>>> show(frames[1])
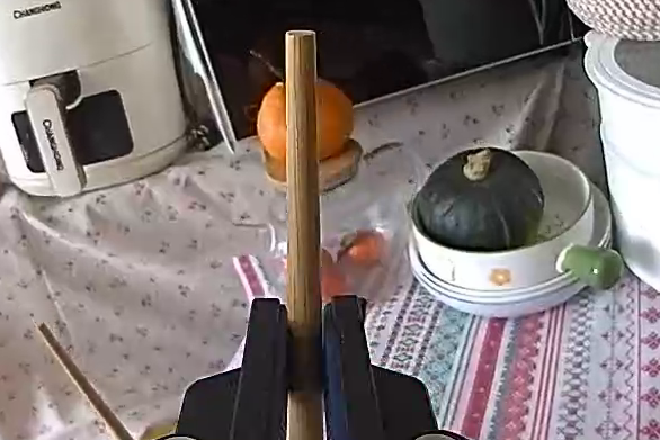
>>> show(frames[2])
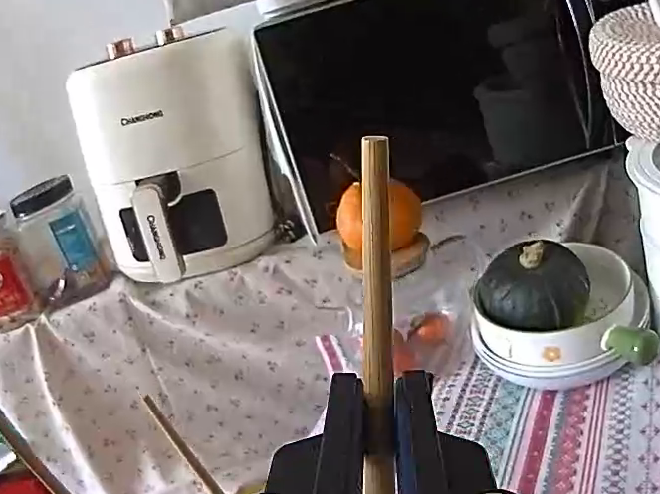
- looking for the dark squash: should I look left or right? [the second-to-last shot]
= right
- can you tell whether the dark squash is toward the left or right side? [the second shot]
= right
